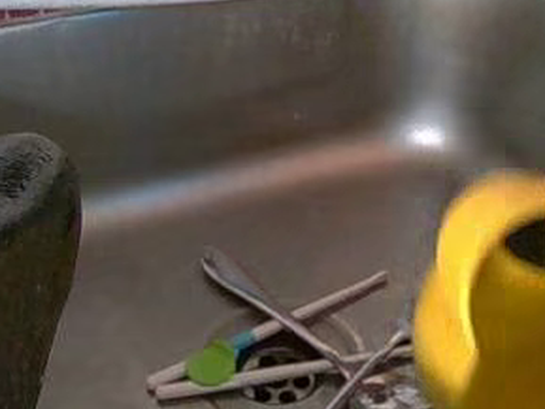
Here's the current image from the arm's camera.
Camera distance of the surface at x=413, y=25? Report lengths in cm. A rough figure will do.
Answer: 47
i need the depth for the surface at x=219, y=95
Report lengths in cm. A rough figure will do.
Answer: 47
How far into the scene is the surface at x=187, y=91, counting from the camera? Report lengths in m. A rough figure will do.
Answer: 0.46
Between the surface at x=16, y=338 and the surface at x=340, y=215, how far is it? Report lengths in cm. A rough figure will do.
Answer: 42
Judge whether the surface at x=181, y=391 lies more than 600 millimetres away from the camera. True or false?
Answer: false
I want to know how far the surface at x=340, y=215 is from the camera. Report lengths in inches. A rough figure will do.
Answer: 19
